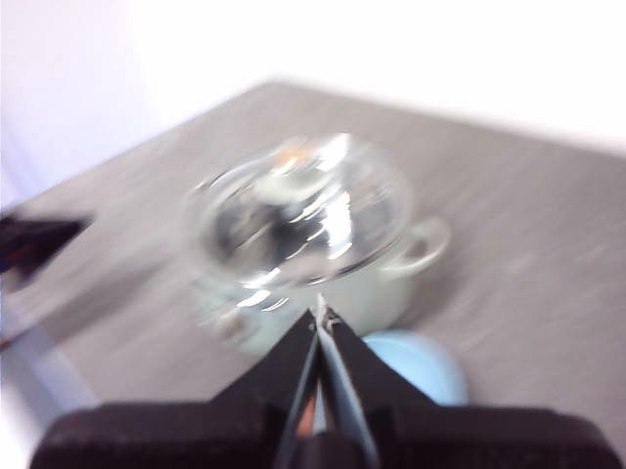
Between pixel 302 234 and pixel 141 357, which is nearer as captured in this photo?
pixel 141 357

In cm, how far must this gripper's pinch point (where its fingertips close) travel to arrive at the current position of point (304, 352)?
3.5

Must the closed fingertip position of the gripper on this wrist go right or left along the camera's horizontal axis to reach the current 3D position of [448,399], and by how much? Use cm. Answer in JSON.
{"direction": "right", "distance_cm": 11.2}

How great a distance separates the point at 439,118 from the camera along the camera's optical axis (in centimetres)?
82.6

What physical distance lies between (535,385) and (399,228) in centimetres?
20.0

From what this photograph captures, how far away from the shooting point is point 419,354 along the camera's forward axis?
0.417m

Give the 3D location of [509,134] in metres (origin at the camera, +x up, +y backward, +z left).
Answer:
(0.169, -0.756, -0.321)

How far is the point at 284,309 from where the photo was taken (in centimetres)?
39.5

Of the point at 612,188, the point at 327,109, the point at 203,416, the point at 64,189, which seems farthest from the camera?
the point at 327,109

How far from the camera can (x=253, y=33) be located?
112.5cm

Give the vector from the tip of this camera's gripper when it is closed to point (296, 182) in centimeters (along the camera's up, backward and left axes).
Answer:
(7.8, -31.9, 2.4)

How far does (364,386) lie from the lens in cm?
8.5

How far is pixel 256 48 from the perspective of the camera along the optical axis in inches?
45.07

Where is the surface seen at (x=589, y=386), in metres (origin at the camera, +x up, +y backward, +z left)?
(-0.146, -0.419, -0.254)

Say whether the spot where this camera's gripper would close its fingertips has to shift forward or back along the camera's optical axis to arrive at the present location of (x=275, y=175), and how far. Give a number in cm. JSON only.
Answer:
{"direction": "forward", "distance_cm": 32.6}

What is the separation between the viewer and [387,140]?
2.600 ft

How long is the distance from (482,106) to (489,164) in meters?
0.195

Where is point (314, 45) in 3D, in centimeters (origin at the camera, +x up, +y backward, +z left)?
(43.5, -102.3, 1.5)

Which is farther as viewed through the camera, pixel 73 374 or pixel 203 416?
pixel 73 374

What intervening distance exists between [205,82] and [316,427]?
1.221 meters

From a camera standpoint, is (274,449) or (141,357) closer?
(274,449)

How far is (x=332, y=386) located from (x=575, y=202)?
62.1 cm

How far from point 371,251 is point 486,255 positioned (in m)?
0.229

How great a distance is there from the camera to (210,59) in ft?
3.945

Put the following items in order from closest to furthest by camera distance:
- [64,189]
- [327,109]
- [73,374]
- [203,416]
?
[203,416] < [73,374] < [64,189] < [327,109]

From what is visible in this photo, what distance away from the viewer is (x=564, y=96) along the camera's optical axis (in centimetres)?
73.5

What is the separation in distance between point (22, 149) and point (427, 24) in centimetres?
110.4
